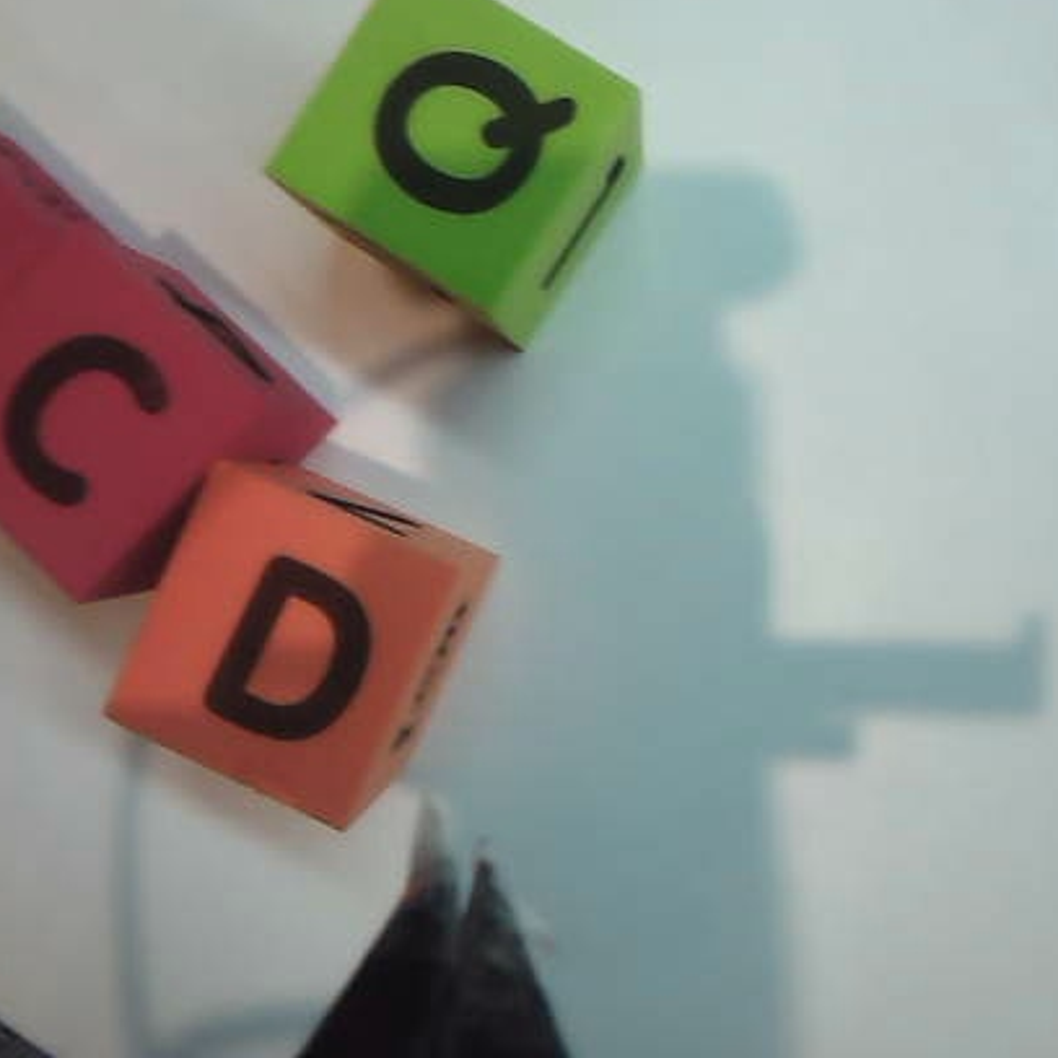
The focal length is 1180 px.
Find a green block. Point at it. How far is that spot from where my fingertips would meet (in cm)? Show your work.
Where the fingertips would meet: at (459, 890), depth ≈ 9.6 cm
Green block: at (465, 143), depth ≈ 21.6 cm
Ahead = object depth - fingertip depth = 21.6 - 9.6 = 12.0 cm
Right of the fingertips ≈ -1.0 cm
Down from the fingertips ≈ -9.0 cm
Distance = sqrt(ahead^2 + right^2 + down^2) = sqrt(12.0^2 + (-1.0)^2 + (-9.0)^2) = 15.0 cm
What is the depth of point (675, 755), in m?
0.256
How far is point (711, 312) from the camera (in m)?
0.261
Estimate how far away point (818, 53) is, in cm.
26.3
